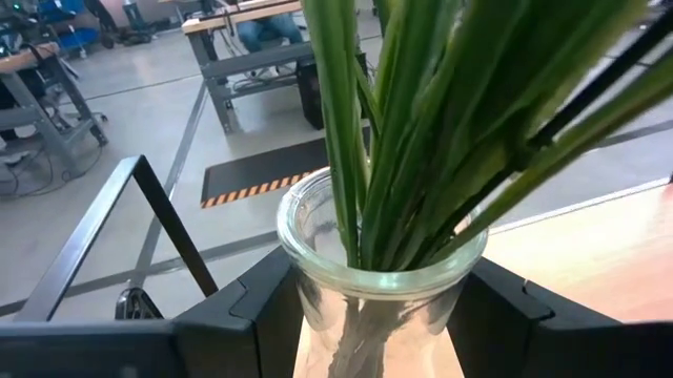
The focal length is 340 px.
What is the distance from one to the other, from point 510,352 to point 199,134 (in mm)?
2964

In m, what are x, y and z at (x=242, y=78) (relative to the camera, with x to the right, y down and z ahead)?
(-0.772, -0.909, 2.701)

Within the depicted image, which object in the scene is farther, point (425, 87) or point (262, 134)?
point (262, 134)

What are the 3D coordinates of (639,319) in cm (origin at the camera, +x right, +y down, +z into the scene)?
(20.1, 8.5, 22.5)

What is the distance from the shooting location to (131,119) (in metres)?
3.192

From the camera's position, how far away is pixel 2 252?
1.766 meters

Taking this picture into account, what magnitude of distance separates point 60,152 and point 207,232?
148.5 cm

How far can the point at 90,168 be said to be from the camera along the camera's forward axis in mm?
2444

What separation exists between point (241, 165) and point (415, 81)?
229.9 centimetres

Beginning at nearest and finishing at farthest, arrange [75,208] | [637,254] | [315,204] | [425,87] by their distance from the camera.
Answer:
[425,87], [315,204], [637,254], [75,208]

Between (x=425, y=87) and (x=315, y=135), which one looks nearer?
(x=425, y=87)

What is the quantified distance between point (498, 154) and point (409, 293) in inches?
1.29

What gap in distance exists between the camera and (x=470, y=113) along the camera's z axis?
0.062m

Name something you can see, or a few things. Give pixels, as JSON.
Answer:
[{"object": "clear glass vase", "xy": [374, 299]}]

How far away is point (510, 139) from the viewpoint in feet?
0.206

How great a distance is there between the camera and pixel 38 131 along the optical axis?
2.283 metres

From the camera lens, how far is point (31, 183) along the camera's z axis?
2.331m

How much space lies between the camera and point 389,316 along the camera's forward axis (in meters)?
0.075
